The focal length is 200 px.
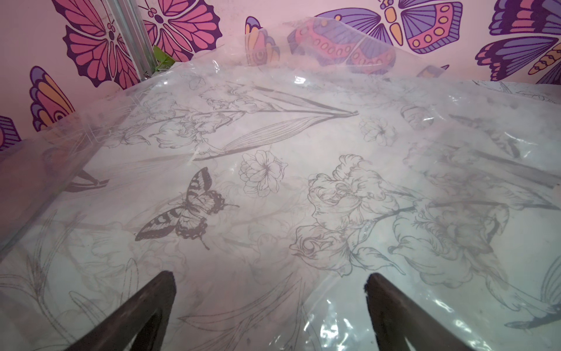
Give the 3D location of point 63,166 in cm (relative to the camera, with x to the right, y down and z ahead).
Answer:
(-23.6, -0.6, 22.3)

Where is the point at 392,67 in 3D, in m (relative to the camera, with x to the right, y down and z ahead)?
(0.241, -0.193, 0.388)

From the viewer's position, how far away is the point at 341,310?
5.66 inches

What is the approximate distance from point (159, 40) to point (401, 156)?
45.7 centimetres

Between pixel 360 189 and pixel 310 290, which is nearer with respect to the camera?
pixel 310 290

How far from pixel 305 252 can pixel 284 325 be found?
0.170ft

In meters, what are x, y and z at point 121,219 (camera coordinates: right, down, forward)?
(-0.140, 0.042, 0.184)

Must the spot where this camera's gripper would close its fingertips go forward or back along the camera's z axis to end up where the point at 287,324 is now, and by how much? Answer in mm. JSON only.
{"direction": "forward", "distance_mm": 43}

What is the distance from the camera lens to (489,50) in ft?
1.196

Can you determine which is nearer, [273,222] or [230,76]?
[273,222]

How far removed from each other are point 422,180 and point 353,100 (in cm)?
15.7

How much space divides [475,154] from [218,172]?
31.6cm

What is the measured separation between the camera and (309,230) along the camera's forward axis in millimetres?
180

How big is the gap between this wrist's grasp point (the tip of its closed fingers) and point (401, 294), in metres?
0.054

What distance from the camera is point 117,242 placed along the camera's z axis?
0.171m

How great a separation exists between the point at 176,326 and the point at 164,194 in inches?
4.37

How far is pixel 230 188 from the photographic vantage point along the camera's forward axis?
0.207m

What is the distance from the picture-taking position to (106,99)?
309 millimetres

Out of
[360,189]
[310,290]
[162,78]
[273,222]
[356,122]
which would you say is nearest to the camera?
[310,290]

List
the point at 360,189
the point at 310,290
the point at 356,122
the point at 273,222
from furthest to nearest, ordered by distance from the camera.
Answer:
1. the point at 356,122
2. the point at 360,189
3. the point at 273,222
4. the point at 310,290

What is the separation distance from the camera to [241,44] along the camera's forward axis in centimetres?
37.8

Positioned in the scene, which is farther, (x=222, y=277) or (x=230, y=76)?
(x=230, y=76)

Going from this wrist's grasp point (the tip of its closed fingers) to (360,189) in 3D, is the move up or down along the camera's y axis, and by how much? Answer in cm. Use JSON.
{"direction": "up", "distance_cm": 3.2}

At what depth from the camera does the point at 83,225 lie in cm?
18.0

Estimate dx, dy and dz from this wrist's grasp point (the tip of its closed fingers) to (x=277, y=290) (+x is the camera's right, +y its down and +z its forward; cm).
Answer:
(0.5, 3.4, 5.6)

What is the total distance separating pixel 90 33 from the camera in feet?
1.022

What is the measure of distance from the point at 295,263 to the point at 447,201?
172 mm
